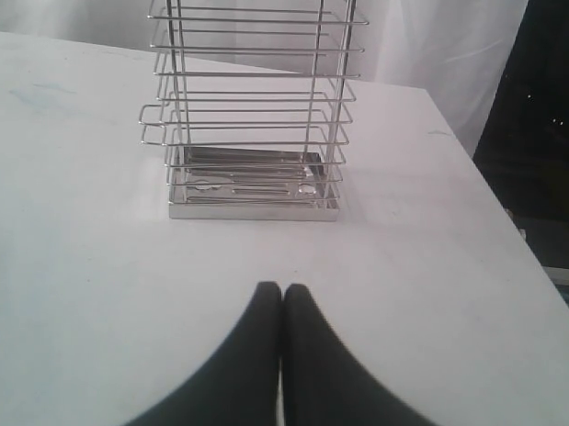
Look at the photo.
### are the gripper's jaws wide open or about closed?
about closed

### Estimate the true distance between the holder at (251, 113) and the spot at (427, 263).
I'd say 30.6 cm.

### Need depth of the holder at (251, 113) from the camera.
The depth is 58.3 cm.

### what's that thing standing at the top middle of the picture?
a silver wire rack

### the spot at (248, 59) further from lens than the spot at (234, 142)
(yes/no)
yes

### Depth to the spot at (465, 44), please.
Somewhere near 68.1 cm.

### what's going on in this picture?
a dark gripper points over a white table toward a silver metal wire rack standing near the far edge.

